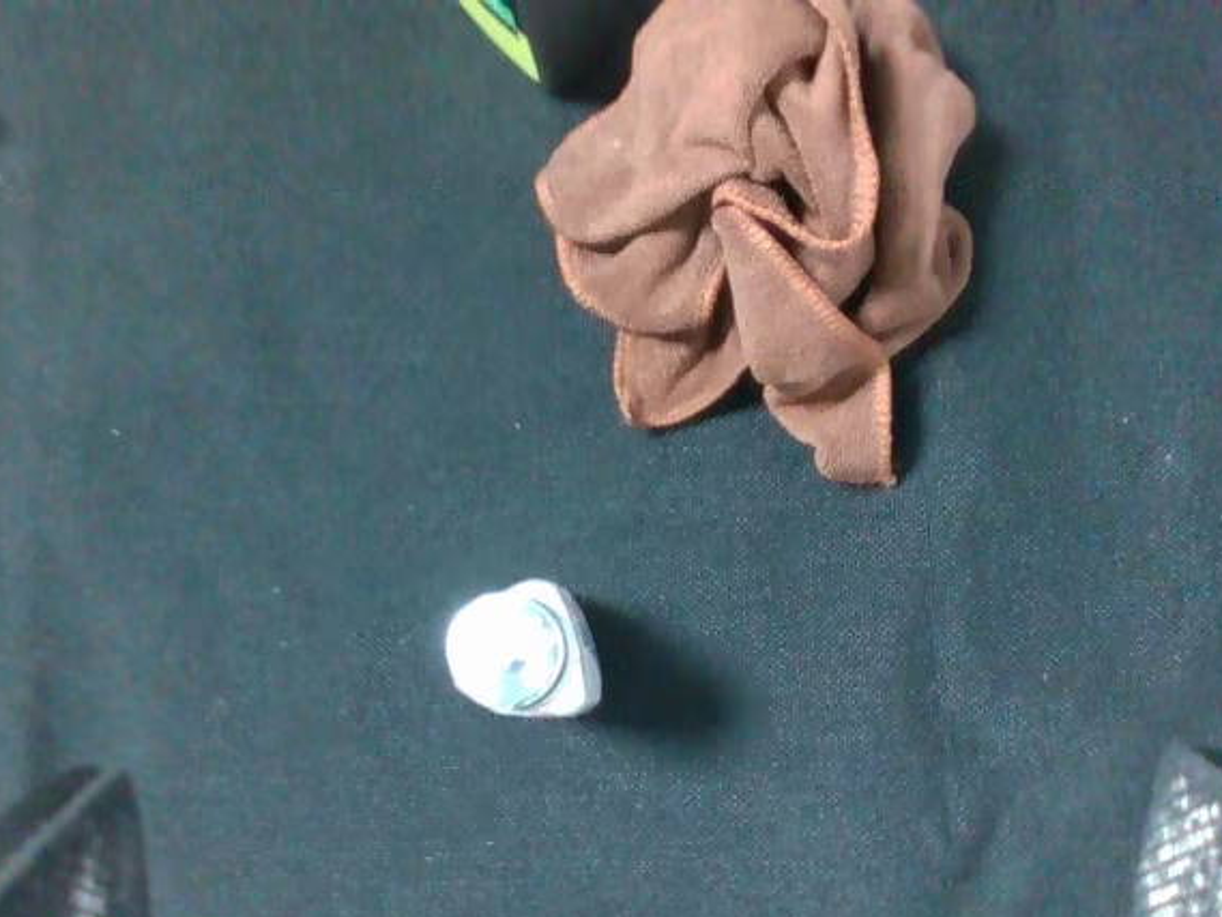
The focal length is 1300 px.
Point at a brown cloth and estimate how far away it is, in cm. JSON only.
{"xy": [748, 213], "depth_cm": 37.0}
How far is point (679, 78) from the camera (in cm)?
37.2
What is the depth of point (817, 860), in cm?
41.4
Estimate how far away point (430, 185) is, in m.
0.447
